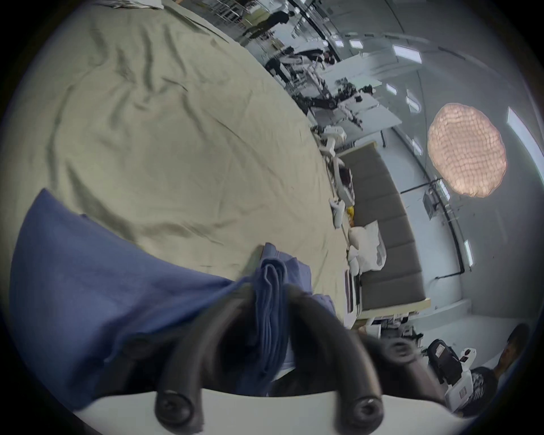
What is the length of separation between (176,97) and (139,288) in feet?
0.75

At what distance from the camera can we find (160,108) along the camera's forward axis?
0.13 m

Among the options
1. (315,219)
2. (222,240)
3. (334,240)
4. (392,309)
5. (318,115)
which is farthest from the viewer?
(318,115)

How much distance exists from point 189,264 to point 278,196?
0.20 meters

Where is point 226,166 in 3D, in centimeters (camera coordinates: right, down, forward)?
(-6.1, -6.8, 20.0)

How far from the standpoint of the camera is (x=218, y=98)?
0.733 ft

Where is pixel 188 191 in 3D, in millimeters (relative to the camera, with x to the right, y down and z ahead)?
(-84, -27, 146)

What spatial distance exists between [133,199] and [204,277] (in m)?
0.09

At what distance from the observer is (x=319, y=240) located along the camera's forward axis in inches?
15.35

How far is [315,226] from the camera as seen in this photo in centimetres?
39.1

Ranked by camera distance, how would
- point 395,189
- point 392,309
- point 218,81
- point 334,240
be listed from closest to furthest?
point 218,81 → point 334,240 → point 392,309 → point 395,189

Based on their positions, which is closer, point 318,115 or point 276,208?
point 276,208

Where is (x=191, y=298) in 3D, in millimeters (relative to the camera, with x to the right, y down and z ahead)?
(-63, 63, 106)

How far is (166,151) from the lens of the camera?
5.20 inches

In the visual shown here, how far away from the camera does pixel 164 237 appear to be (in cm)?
11.5

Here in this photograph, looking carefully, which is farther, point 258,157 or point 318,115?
point 318,115

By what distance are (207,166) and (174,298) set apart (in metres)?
0.14

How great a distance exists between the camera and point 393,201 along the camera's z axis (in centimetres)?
78.2

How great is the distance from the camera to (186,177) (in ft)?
0.48

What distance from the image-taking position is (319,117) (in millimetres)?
3487

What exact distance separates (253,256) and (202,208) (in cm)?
8.6

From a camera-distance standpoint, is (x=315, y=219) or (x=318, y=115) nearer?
(x=315, y=219)

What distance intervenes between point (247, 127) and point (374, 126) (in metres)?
3.07
